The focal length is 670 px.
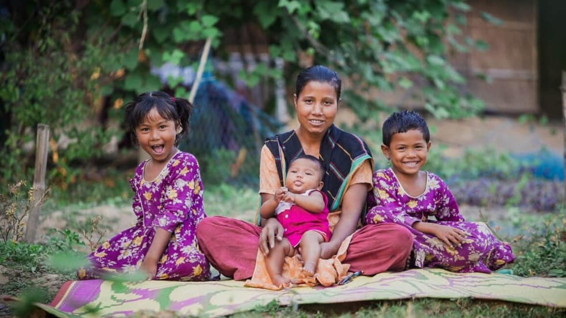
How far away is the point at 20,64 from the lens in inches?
229

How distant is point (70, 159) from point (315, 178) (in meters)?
3.33

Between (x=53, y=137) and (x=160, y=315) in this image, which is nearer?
(x=160, y=315)

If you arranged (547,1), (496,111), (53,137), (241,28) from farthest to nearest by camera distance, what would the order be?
(547,1) → (496,111) → (241,28) → (53,137)

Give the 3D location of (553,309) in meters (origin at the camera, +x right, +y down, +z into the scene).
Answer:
(1.18, 0.66, 2.91)

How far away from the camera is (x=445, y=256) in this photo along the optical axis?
347 cm

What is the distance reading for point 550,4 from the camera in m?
14.8

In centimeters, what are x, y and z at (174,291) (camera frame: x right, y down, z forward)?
(-51, 63, 313)

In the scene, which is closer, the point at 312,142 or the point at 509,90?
the point at 312,142

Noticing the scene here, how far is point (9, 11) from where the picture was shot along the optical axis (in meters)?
6.66

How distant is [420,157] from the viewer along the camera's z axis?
3571 millimetres

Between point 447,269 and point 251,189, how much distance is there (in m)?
3.61

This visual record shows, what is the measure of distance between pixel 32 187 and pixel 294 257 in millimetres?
1673

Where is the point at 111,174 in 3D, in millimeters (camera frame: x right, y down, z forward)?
(-1937, 172, 7542)

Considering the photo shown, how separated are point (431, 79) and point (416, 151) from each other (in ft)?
13.2

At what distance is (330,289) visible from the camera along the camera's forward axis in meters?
3.14

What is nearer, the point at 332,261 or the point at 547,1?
the point at 332,261

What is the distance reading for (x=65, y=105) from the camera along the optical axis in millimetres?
5869

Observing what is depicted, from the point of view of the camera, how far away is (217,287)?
3204 millimetres

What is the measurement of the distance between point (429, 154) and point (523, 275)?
5348mm

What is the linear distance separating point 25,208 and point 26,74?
222 centimetres

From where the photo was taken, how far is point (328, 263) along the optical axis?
10.7 feet

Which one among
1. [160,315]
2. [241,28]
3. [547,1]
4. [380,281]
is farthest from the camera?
[547,1]
